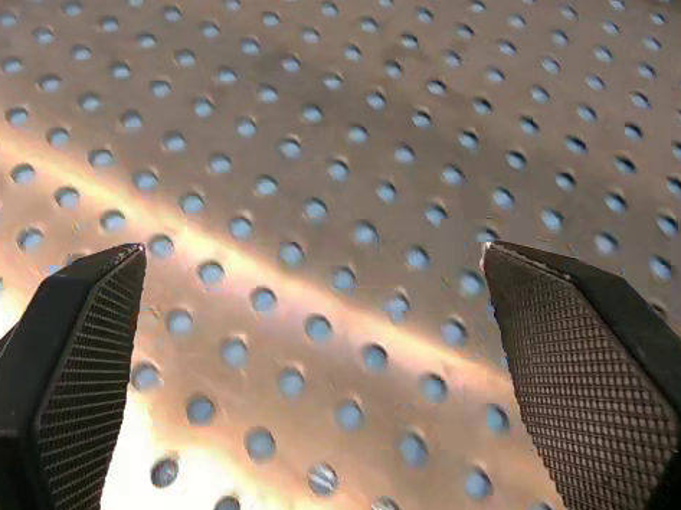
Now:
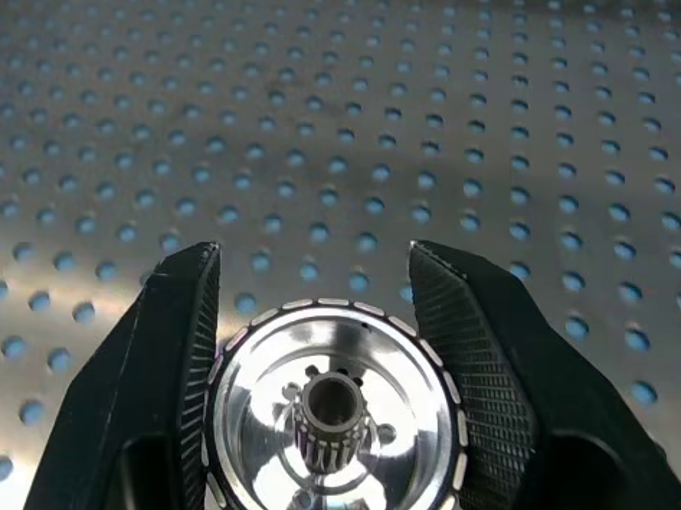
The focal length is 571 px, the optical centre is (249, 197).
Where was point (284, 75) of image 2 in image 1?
out of view
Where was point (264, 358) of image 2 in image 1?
moved
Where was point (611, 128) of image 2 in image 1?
out of view
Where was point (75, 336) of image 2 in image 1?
hidden
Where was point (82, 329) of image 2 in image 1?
hidden
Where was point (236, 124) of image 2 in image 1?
[318, 45]
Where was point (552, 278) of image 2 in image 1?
hidden
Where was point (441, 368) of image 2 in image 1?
on the gripper
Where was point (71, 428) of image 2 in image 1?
on the gripper
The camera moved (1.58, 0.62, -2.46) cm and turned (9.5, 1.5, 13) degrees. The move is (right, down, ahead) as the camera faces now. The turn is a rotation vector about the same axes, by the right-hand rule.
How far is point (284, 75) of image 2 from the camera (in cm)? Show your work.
Match in image 1: out of view, so can't triangulate
Depth by eye: about 26.1 cm
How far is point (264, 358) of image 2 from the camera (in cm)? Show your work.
Match in image 1: it moved, so can't triangulate
Depth by eye: about 8.2 cm
